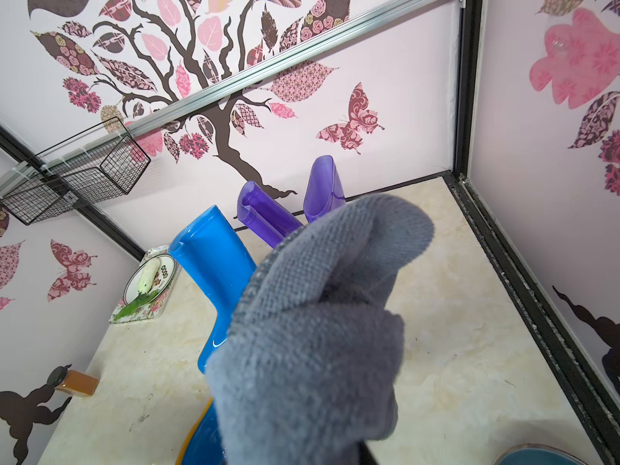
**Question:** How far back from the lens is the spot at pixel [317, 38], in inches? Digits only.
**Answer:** 22.7

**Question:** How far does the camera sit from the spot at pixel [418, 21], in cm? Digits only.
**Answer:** 57.2

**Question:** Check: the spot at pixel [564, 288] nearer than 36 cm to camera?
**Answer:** no

